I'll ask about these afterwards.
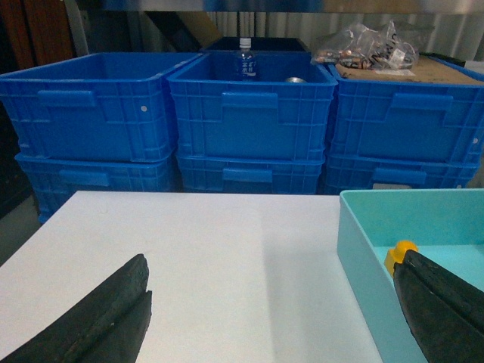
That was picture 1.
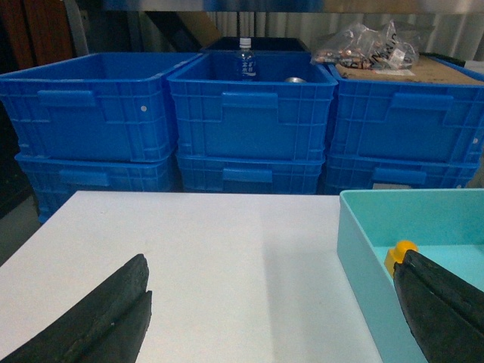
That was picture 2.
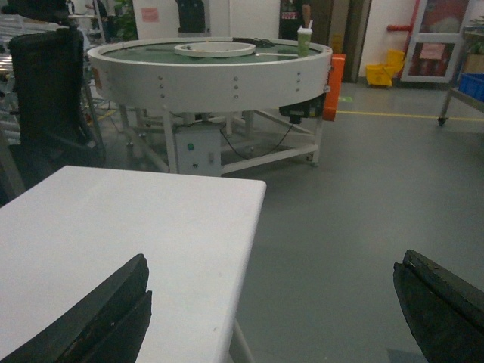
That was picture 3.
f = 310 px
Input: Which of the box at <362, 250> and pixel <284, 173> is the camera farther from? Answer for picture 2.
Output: Pixel <284, 173>.
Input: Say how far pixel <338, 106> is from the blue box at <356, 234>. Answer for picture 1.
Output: 0.327 m.
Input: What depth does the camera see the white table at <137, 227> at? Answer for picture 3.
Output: 0.536 m.
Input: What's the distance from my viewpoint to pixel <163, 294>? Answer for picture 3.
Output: 0.405 m.
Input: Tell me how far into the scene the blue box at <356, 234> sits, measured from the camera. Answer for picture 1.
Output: 0.373 m.
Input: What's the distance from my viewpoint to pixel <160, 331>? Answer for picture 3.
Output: 0.357 m.
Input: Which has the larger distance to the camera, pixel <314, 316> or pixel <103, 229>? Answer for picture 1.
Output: Pixel <103, 229>.
